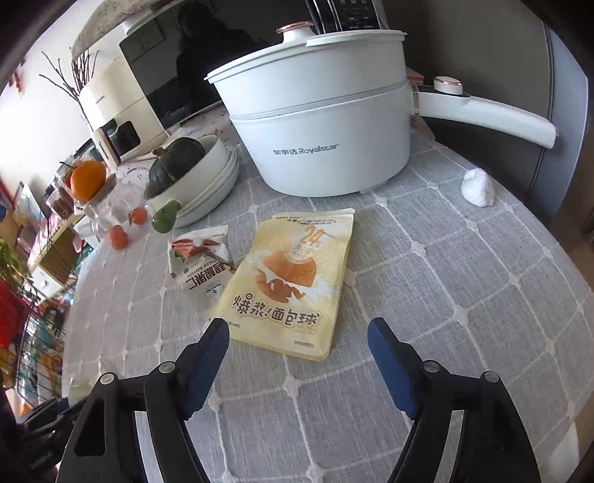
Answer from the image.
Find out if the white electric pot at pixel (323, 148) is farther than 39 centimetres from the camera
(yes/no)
no
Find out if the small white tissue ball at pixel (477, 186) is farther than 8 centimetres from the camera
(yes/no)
yes
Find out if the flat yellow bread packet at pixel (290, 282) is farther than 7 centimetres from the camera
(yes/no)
yes
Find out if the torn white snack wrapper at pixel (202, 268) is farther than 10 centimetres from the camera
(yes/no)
yes
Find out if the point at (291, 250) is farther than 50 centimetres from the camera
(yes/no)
no
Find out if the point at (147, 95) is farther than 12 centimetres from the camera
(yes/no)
yes
